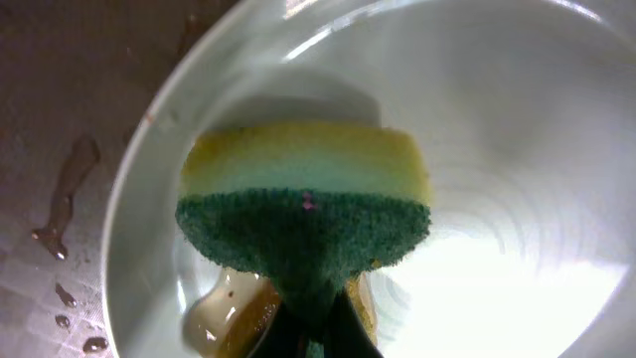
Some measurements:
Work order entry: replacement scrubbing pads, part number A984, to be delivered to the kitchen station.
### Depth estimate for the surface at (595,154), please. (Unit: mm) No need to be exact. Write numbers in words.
one hundred millimetres

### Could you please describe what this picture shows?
A yellow and green sponge is being pressed against a white dish that has a brownish smear on it, with a dark, wet surface beside it.

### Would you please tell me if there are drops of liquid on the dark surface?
Yes, there are drops of liquid on the dark surface.

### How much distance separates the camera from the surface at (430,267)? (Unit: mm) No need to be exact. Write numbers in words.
one hundred ten millimetres

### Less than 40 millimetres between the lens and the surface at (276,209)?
nope

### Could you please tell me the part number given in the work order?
The part number given is A984.

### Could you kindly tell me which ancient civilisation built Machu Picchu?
Machu Picchu was built by the Inca civilisation.

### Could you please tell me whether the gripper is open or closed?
Closed on a sponge.

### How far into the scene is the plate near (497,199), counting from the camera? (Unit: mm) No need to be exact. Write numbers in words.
one hundred four millimetres

